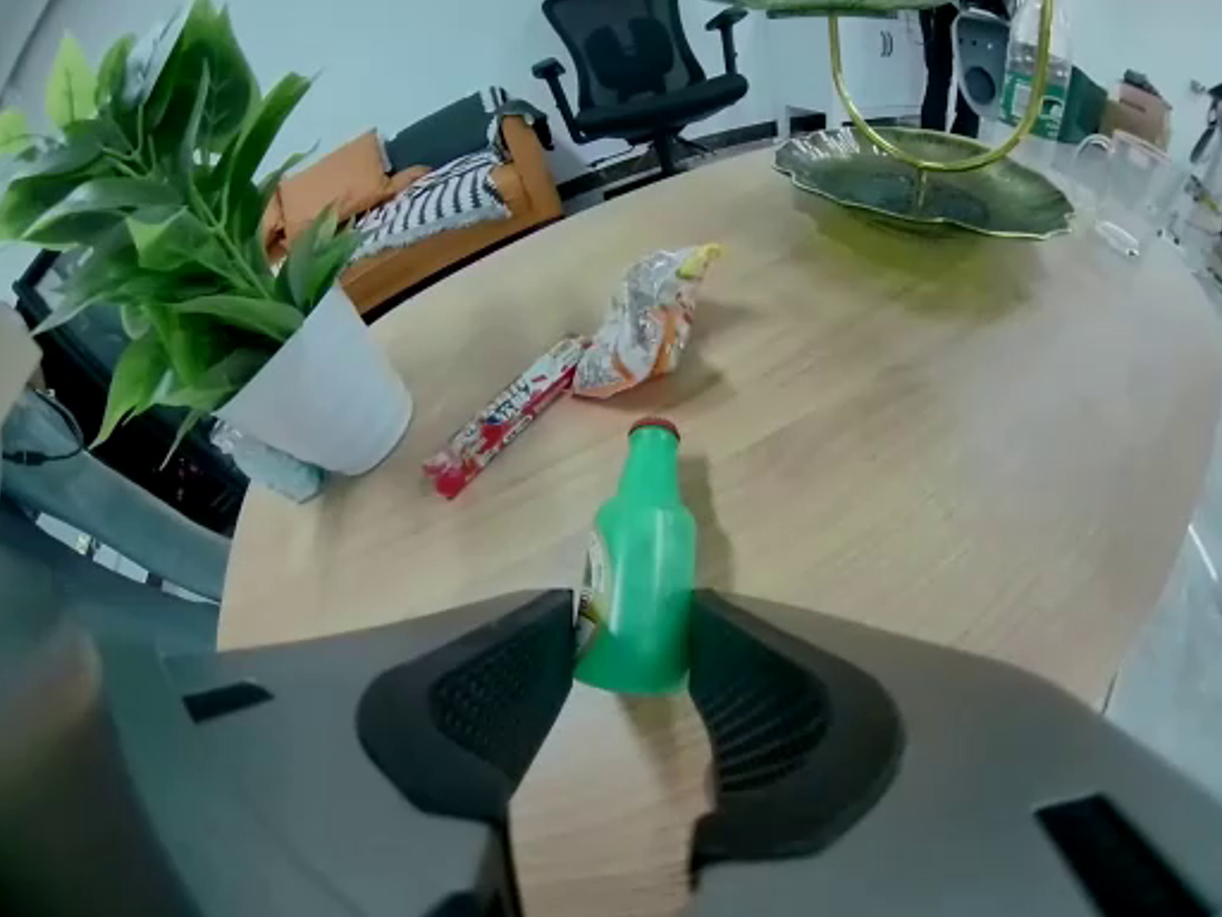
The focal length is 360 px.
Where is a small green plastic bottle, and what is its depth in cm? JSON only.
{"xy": [638, 586], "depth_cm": 9.9}
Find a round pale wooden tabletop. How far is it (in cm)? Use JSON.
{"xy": [948, 385], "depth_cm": 14.4}
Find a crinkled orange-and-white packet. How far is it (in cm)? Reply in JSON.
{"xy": [643, 333], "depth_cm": 16.4}
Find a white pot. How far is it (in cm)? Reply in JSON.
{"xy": [316, 385], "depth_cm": 15.4}
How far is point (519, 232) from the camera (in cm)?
123.5
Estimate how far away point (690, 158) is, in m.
1.562
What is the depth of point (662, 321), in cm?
16.7
